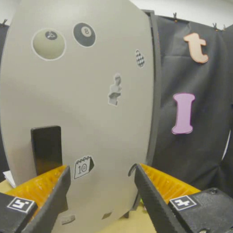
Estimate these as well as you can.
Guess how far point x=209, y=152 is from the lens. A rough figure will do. 92 centimeters.
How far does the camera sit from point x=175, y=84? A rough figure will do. 90 centimeters.
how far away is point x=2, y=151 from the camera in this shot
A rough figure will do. 85 centimeters.
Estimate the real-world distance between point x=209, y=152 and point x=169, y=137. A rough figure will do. 41 centimeters.
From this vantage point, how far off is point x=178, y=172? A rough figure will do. 99 centimeters.
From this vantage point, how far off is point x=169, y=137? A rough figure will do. 96 centimeters.
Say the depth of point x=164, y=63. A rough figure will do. 89 centimeters.
